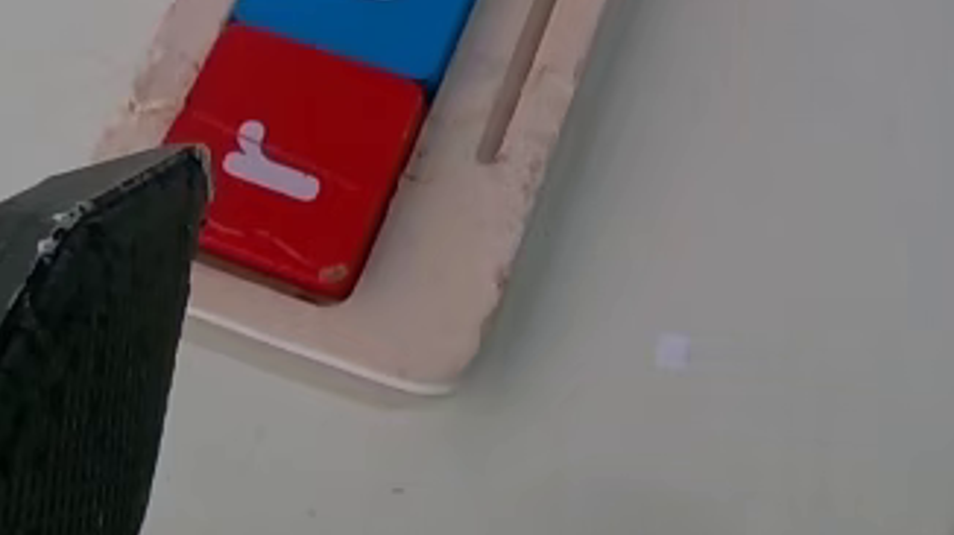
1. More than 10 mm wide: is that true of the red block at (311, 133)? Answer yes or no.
Yes.
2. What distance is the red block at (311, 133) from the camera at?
0.160 m.
